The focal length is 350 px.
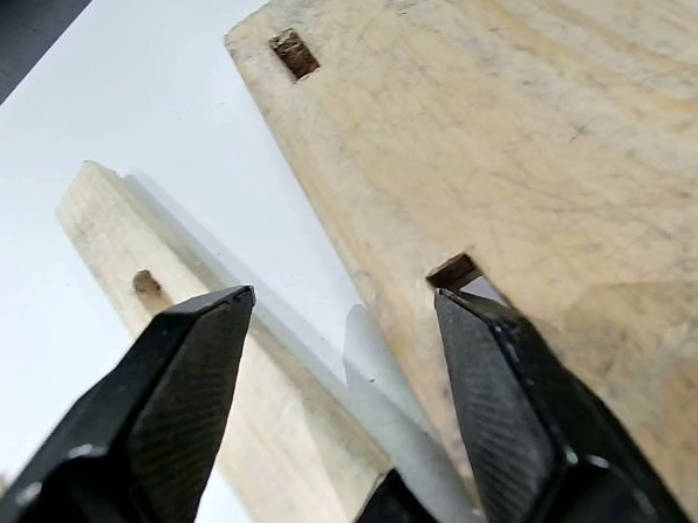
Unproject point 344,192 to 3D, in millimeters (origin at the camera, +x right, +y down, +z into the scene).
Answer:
(-1, -23, 118)

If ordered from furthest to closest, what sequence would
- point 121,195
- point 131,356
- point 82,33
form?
point 82,33, point 121,195, point 131,356

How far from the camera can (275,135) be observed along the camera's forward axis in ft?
0.45

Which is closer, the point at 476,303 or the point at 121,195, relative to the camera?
the point at 476,303

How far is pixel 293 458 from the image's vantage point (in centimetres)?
10.7

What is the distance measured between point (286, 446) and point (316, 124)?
11.0 centimetres

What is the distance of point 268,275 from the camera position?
0.15 m

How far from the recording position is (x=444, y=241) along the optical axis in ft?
0.34

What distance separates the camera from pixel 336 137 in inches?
4.96

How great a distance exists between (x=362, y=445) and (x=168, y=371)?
68 mm

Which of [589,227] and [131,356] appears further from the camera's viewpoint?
[589,227]

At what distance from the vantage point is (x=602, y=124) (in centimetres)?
10.6

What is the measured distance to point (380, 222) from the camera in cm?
11.1

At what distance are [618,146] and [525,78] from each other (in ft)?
0.12

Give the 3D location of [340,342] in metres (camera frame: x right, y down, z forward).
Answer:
(-0.003, 0.030, 0.128)

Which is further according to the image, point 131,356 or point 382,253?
point 382,253

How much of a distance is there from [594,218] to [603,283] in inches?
0.72

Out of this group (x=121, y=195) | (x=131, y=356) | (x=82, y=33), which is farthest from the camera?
(x=82, y=33)

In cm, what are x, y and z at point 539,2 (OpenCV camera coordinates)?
(6.7, -9.0, 12.8)

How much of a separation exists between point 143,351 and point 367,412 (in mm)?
76

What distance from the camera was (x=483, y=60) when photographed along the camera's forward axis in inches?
4.99

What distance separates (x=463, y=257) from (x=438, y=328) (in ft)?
0.07

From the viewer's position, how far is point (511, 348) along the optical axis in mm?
62
